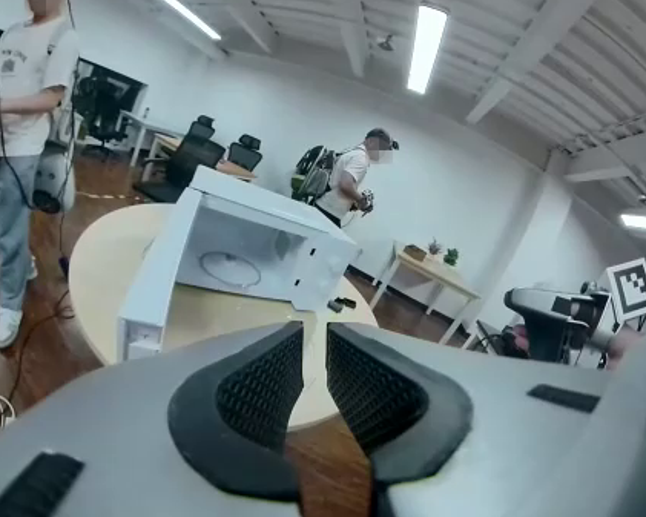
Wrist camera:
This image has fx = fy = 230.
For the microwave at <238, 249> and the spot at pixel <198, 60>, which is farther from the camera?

the spot at pixel <198, 60>

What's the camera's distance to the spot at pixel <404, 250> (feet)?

approximately 8.5 ft

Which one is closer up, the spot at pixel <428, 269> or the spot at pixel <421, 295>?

the spot at pixel <428, 269>

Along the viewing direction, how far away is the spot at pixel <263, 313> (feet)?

approximately 2.0 ft

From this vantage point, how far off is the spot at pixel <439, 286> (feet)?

approximately 10.8 ft

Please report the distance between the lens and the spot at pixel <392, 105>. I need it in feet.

approximately 9.0 ft

